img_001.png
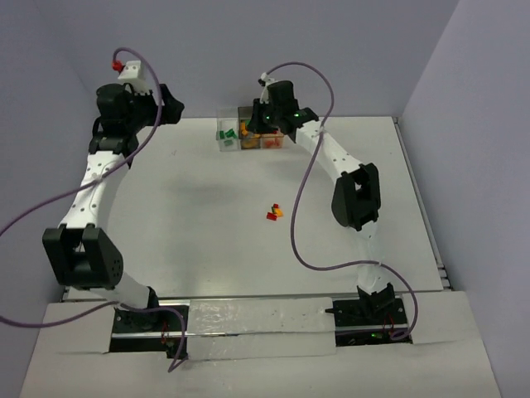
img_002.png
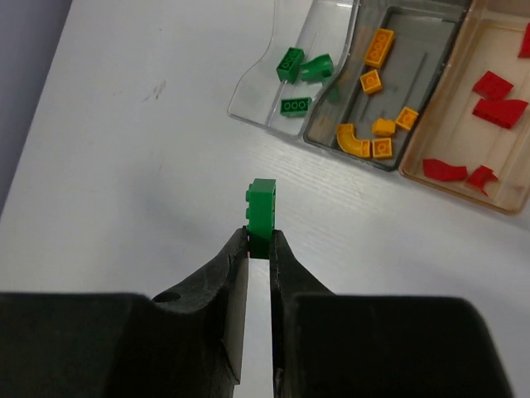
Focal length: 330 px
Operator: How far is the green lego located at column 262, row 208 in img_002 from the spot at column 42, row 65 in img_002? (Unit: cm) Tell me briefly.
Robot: I'd say 62.5 cm.
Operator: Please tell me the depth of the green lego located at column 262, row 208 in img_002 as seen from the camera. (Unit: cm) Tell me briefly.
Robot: Looks like 13.2 cm.
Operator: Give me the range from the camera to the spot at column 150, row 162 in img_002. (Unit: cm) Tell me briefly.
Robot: 42.7 cm from the camera.
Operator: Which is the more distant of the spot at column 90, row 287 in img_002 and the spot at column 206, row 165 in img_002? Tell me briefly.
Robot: It's the spot at column 90, row 287 in img_002.
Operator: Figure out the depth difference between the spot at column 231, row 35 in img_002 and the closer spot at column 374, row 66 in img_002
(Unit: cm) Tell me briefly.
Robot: It's 7.4 cm farther away.
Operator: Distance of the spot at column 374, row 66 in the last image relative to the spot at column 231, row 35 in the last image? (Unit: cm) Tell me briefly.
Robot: Roughly 17.7 cm in a straight line.
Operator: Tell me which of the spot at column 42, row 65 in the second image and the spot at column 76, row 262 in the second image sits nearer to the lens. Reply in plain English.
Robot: Looks like the spot at column 76, row 262 in the second image.
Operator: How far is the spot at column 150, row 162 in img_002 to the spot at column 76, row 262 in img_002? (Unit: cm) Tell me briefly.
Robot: Roughly 19.7 cm.
